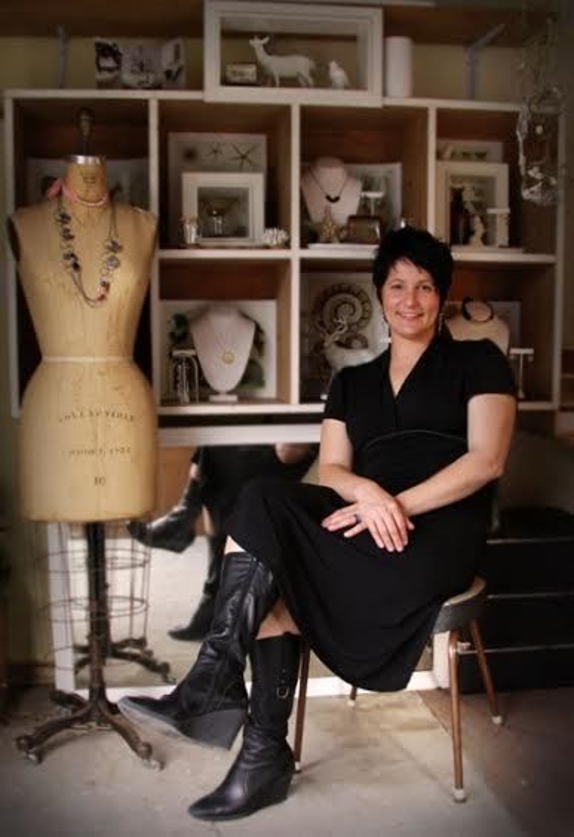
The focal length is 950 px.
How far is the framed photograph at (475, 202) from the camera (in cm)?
292.0
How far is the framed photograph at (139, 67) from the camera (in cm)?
269.7
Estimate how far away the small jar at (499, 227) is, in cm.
290.0
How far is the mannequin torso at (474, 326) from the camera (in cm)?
278.5
